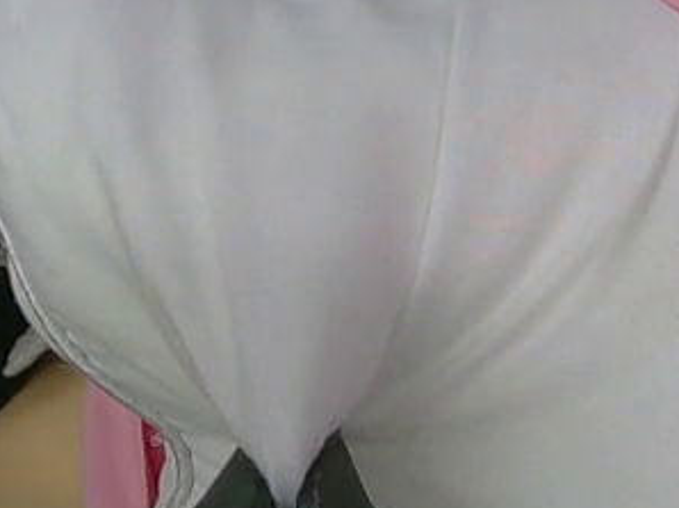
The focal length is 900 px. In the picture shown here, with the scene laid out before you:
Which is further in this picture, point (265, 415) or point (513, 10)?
point (513, 10)

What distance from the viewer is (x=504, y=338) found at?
0.542 feet

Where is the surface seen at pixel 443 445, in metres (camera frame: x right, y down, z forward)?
(0.019, 0.035, 0.164)

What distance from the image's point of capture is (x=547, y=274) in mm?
168

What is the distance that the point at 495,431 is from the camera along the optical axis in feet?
0.540

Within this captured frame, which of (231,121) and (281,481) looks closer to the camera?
(281,481)

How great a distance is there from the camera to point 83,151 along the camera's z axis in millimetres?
154

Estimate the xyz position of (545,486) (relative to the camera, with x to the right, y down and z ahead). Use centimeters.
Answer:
(3.8, 4.3, 16.3)

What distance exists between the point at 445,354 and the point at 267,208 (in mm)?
42

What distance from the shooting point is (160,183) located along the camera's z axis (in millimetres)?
150

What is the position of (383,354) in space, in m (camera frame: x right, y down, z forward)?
(0.008, 0.017, 0.155)

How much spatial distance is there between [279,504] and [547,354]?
3.01 inches

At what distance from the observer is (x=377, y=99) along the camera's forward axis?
162 millimetres

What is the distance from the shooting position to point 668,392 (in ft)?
0.547

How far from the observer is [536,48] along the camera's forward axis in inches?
6.96

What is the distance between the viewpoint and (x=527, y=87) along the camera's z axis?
0.566ft

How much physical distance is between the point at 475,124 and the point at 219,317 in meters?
0.060

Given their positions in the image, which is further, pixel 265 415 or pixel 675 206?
pixel 675 206

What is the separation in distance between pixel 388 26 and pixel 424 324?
2.21 inches

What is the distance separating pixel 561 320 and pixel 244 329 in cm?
6.2

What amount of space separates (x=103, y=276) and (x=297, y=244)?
3.4 centimetres
